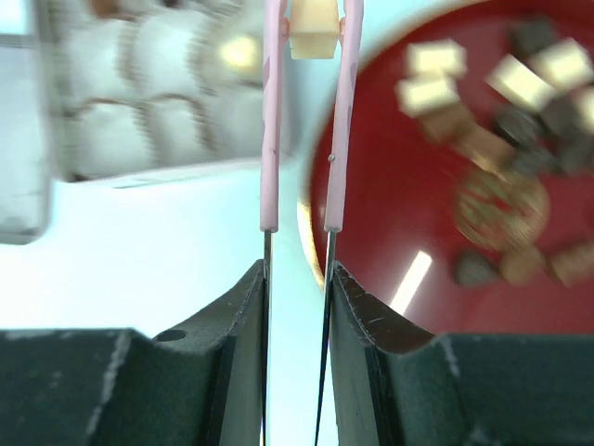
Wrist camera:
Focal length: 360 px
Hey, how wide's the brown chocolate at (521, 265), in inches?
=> 1.3
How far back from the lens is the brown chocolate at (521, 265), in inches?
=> 10.5
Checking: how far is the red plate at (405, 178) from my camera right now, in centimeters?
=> 28.7
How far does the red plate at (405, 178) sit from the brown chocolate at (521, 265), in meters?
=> 0.106
